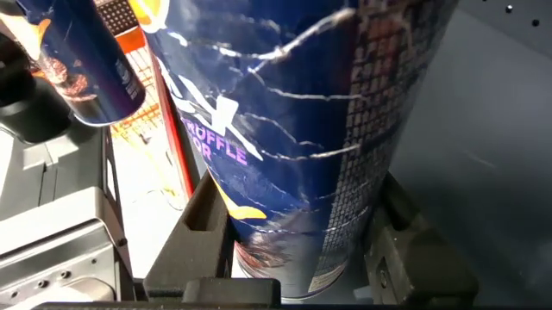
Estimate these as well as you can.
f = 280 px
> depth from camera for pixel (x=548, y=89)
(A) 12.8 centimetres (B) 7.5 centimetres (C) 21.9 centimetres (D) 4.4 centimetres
(C) 21.9 centimetres
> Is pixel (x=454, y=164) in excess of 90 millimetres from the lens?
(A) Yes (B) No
(A) Yes
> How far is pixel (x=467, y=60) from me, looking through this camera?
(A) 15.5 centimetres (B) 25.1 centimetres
(B) 25.1 centimetres
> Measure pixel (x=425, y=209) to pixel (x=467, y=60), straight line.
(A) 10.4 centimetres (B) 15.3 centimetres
(B) 15.3 centimetres
